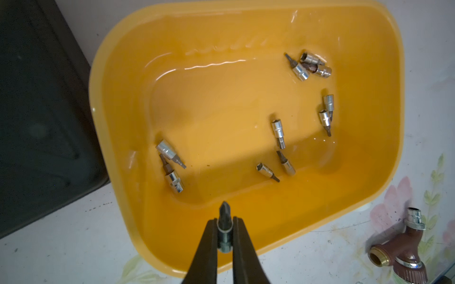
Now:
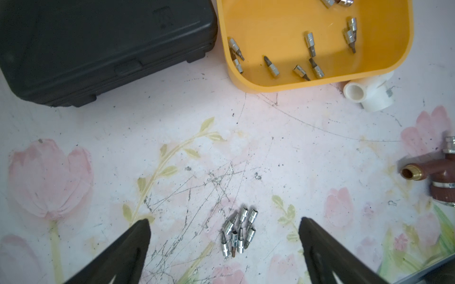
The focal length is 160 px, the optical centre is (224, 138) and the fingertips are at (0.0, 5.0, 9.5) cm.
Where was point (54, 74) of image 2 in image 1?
out of view
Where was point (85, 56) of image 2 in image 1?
out of view
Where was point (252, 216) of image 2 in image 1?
out of view
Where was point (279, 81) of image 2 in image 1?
[238, 186]
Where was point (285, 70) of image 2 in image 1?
[246, 168]
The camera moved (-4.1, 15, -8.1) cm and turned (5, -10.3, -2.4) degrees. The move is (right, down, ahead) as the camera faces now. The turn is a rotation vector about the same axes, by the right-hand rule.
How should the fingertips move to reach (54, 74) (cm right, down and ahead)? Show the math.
In image 1: out of view, so can't triangulate
Depth by eye ≈ 16.3 cm
Right of the camera ≈ -17.5 cm
Down from the camera ≈ -6.1 cm
Offset = (right, down, depth) - fingertips = (-17.5, -6.1, 16.3) - (0.0, 5.0, 9.5) = (-17.5, -11.1, 6.8) cm
Between the fingers? no
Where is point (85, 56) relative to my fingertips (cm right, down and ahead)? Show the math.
In image 1: out of view, so can't triangulate
Depth by eye ≈ 16.5 cm
Right of the camera ≈ -14.4 cm
Down from the camera ≈ -8.0 cm
Offset = (right, down, depth) - fingertips = (-14.4, -8.0, 16.5) - (0.0, 5.0, 9.5) = (-14.4, -13.0, 7.0) cm
Between the fingers? no
